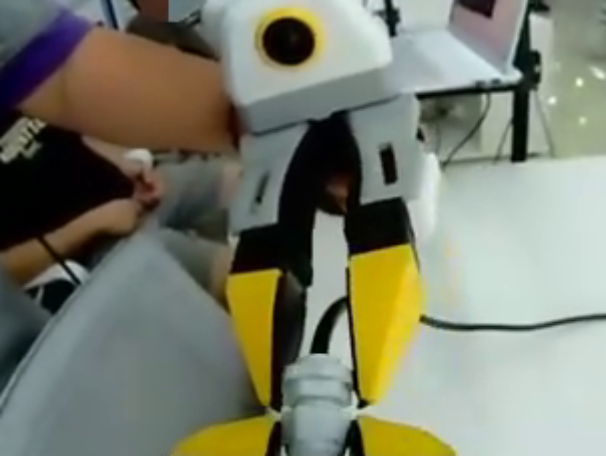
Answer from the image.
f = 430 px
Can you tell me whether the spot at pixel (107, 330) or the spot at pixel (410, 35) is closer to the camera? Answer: The spot at pixel (107, 330)
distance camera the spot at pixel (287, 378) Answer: Approximately 11.8 cm
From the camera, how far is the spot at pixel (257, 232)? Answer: Approximately 16.9 cm
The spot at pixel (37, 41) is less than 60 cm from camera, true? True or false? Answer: True
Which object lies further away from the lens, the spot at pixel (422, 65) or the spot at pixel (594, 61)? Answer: The spot at pixel (594, 61)
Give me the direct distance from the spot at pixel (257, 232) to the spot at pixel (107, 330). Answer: Approximately 18.8 cm
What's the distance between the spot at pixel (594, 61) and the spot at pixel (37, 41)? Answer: Approximately 485.3 cm
